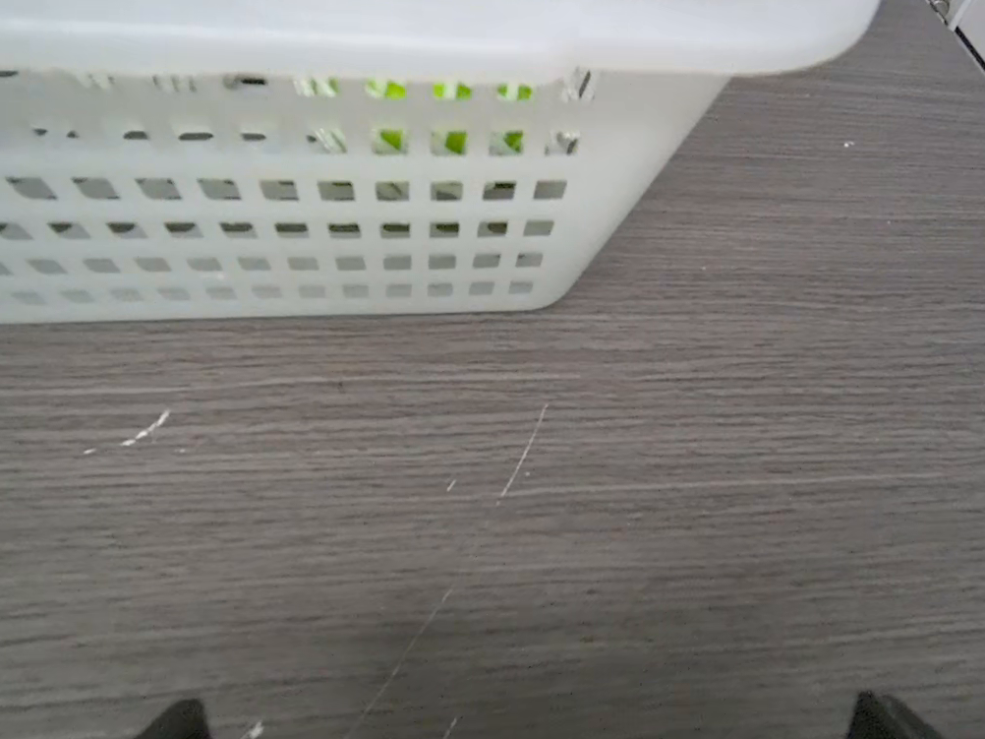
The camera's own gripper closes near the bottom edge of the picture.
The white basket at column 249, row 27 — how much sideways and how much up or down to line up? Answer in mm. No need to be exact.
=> left by 39 mm; up by 85 mm
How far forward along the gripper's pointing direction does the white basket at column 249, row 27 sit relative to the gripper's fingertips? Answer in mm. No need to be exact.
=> ~30 mm
